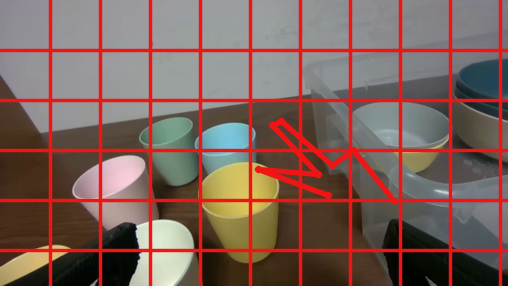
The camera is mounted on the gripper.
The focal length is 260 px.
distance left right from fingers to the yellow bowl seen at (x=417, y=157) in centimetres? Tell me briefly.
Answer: 18.6 cm right to line up with the yellow bowl seen at (x=417, y=157).
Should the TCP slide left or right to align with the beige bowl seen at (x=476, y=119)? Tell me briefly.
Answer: Right, I think.
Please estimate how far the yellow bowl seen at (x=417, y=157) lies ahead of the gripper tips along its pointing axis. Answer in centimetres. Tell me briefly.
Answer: 18.7 cm in the pointing direction.
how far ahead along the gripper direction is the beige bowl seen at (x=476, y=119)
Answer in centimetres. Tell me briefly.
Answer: About 21.8 cm, forward only.
